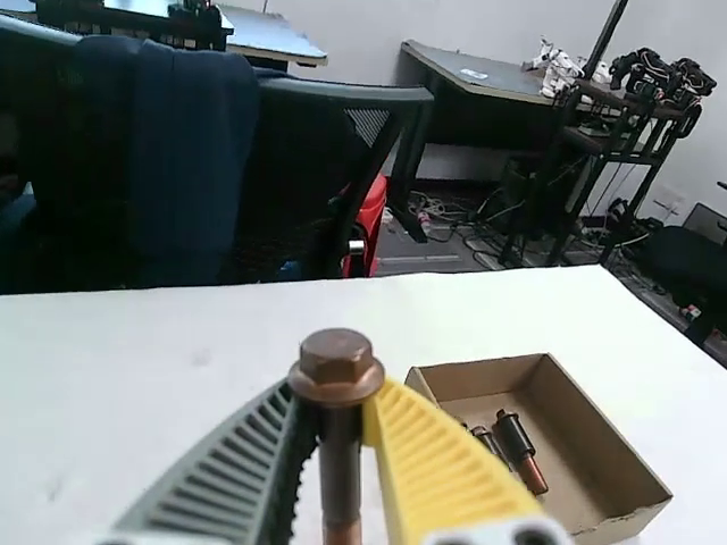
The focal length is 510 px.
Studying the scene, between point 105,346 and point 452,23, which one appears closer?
point 105,346

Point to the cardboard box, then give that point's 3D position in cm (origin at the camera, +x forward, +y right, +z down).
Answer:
[609,427], at (41.5, 19.7, 12.3)

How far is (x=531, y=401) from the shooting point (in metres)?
0.481

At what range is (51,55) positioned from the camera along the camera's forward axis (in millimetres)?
451

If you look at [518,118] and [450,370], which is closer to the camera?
[450,370]

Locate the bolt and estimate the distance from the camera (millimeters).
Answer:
[335, 369], 111 millimeters

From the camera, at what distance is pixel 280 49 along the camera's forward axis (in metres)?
1.495

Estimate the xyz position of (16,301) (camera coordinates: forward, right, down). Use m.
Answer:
(0.445, -0.302, 0.023)

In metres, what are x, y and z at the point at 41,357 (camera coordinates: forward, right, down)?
(0.403, -0.254, 0.064)

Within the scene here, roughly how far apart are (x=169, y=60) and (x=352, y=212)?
37.9 cm

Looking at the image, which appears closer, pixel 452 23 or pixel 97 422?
pixel 97 422

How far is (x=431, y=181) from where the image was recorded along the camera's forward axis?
247.6 cm

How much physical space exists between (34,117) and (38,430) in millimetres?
311

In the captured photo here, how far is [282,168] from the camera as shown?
61.7cm

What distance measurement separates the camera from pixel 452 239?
2195 mm

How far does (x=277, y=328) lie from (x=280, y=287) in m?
0.064

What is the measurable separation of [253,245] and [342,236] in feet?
0.504

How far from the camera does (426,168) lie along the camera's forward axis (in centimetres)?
242.1

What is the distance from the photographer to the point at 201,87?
459 mm
